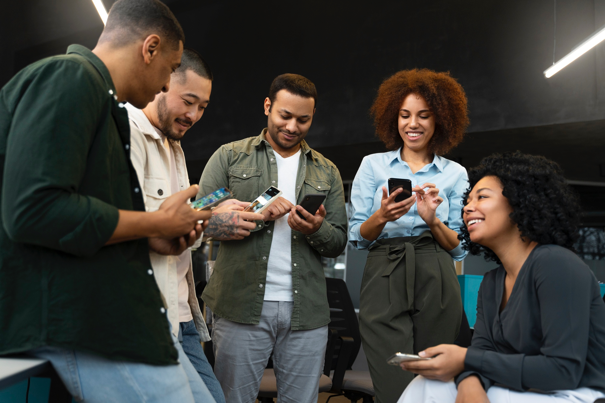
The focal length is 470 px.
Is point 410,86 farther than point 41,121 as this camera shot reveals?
Yes

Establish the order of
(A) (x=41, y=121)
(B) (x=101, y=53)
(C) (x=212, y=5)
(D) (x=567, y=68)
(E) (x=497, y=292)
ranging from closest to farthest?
1. (A) (x=41, y=121)
2. (B) (x=101, y=53)
3. (E) (x=497, y=292)
4. (D) (x=567, y=68)
5. (C) (x=212, y=5)

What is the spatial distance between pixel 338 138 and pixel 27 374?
17.1 ft

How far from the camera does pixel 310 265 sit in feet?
7.03

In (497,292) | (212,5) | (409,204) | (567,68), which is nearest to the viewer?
(497,292)

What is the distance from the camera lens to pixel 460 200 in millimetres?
2137

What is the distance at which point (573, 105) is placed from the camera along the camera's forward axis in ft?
15.7

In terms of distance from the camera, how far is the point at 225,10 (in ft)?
23.1

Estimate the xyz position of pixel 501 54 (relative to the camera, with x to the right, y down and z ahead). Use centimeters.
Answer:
(217, -160, 513)

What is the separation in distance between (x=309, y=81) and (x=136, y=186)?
138 cm

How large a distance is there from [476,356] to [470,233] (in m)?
0.43

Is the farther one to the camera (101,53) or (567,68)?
(567,68)

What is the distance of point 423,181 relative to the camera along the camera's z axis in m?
2.18

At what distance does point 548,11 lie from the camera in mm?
5012

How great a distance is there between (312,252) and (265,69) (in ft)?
16.0

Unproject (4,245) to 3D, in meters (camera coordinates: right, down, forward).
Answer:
(-0.61, 0.09, 0.97)

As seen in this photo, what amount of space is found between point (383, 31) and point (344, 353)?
167 inches

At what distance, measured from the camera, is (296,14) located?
21.2ft

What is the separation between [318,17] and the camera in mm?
6320

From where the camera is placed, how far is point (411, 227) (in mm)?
2074

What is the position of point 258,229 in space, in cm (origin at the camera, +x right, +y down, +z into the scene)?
(-19, 12, 209)

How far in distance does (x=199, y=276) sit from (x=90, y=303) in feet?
24.7

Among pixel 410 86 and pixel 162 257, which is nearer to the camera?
pixel 162 257
